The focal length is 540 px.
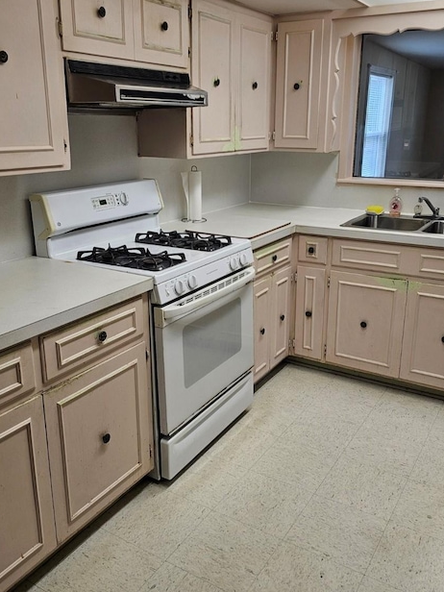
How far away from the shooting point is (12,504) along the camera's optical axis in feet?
5.57

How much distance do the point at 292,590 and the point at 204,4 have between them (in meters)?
2.59

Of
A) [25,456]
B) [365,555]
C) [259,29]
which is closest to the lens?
[25,456]

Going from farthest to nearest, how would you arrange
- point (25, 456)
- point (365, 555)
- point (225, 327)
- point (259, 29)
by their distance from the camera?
point (259, 29)
point (225, 327)
point (365, 555)
point (25, 456)

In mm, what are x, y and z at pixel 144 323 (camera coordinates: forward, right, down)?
(2121, -303, 106)

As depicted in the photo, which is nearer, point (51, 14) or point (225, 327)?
point (51, 14)

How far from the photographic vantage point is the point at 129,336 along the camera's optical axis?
2.06 metres

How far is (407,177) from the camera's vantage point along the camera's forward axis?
11.4ft

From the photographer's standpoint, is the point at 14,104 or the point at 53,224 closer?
the point at 14,104

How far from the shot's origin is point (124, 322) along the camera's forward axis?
6.60 ft

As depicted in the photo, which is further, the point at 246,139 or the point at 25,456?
the point at 246,139

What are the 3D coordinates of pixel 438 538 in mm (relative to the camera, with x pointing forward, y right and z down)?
(2096, 827, 924)

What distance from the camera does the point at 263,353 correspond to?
313cm

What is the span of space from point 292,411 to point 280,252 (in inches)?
35.3

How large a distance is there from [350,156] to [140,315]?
2168 mm

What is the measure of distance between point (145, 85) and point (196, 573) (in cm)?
191

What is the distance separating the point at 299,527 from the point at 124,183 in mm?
1748

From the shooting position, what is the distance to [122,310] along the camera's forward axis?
1.99 metres

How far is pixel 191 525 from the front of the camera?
7.09 ft

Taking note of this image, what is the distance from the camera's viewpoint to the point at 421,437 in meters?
2.74

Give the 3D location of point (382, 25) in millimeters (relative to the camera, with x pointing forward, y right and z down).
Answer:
(3129, 939, -1589)

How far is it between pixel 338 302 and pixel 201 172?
1162mm

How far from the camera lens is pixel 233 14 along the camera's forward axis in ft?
9.47
